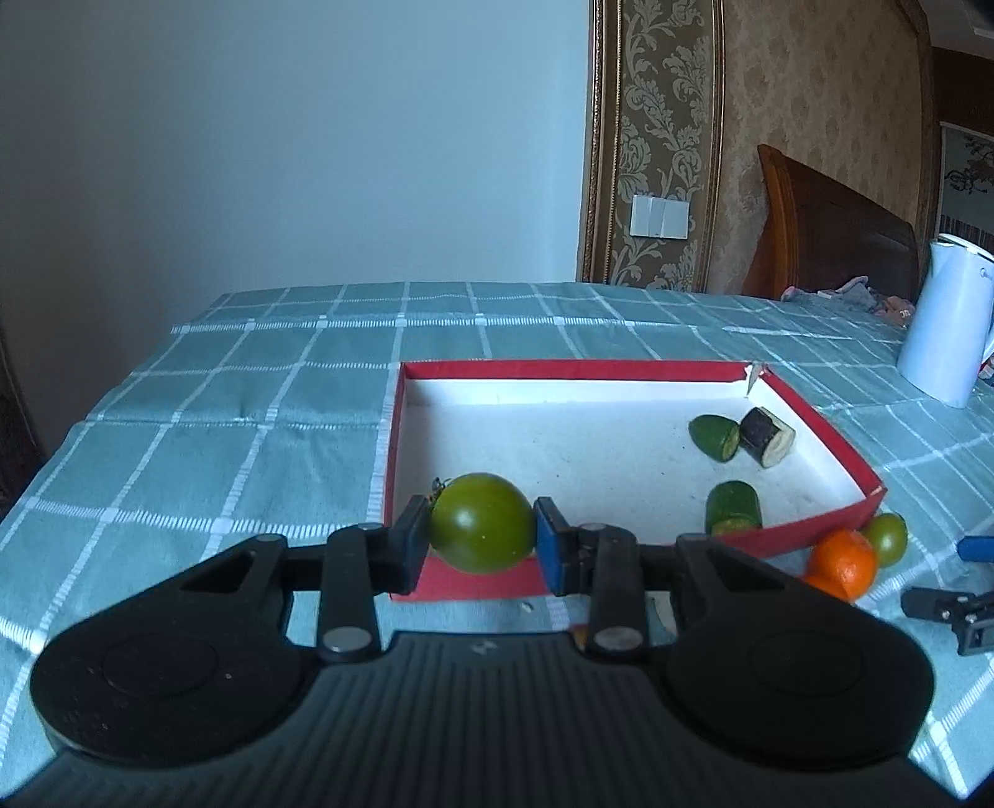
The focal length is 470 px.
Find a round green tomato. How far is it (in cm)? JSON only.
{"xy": [481, 517], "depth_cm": 12.8}
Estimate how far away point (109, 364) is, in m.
0.692
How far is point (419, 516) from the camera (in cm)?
12.3
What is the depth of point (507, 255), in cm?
91.3
